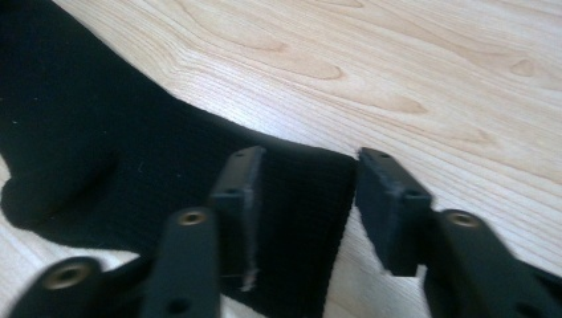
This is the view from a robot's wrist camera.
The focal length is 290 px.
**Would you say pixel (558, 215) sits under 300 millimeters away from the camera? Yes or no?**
yes

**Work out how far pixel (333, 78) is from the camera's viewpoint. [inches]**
I'd estimate 6.7 inches.

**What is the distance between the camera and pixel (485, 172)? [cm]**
Looks like 14.1 centimeters.

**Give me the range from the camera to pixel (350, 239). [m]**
Approximately 0.121 meters.

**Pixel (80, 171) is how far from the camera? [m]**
Pixel (80, 171) sits about 0.120 meters away.

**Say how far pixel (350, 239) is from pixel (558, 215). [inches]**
approx 3.8 inches

